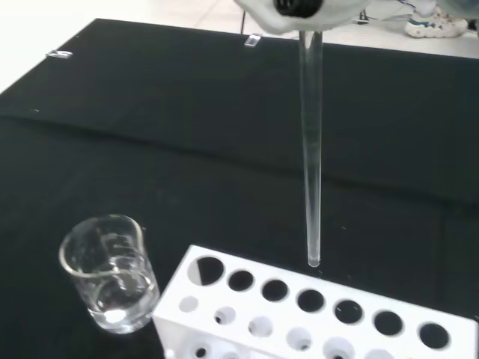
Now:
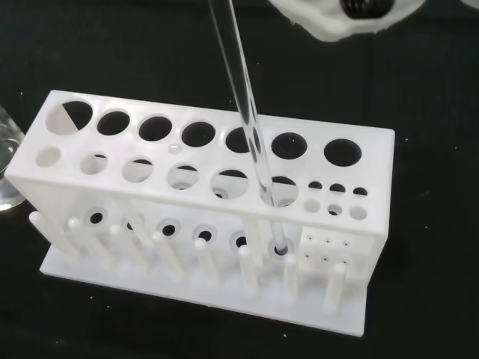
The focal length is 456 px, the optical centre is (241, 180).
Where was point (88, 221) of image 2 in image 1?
[194, 354]
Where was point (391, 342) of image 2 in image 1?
out of view
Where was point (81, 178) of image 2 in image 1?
[213, 326]
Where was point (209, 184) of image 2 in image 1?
[321, 349]
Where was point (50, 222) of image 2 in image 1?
[178, 358]
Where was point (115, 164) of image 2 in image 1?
[242, 318]
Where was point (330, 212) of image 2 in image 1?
out of view
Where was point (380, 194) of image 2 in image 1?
out of view
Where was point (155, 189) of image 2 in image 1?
[275, 347]
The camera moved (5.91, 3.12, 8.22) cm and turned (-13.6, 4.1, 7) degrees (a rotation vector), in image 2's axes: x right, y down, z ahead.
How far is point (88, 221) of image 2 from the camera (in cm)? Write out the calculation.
In image 1: (194, 354)
Lens distortion: small
Corrected for the turn = (194, 354) rotated by (13.6, -4.1, -7) degrees = (179, 245)
Parallax in x = 179 - 88 = 91 px
Pixels from centre = 179 - 241 = -62 px
Depth = (focal length · move right - pixels from centre · move ahead) / parallax = (456 · 5.91 - (-62) · 8.22) / 91 = (2694.96 - (-509.64)) / 91 = 3204.6 / 91 = 35.2 cm
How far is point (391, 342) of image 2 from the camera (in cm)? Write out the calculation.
In image 1: out of view, so can't triangulate
Depth by eye ≈ 29.5 cm
